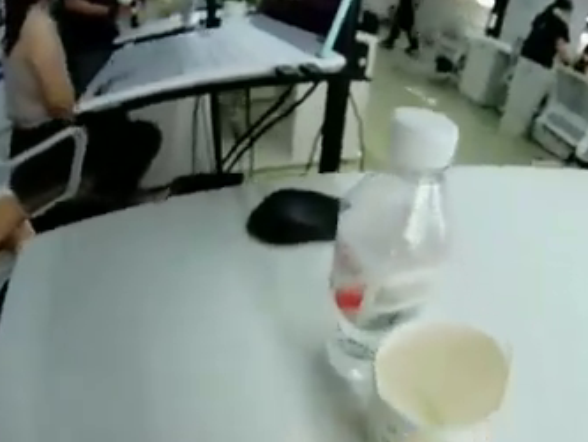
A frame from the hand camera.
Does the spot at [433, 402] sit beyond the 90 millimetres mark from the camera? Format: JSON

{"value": true}

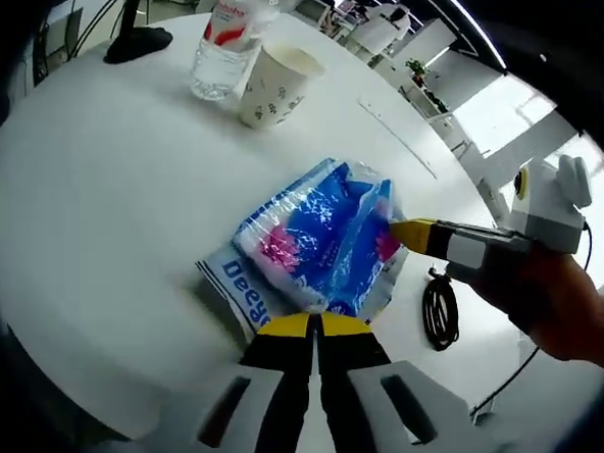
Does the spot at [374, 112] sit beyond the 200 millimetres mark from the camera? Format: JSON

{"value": true}

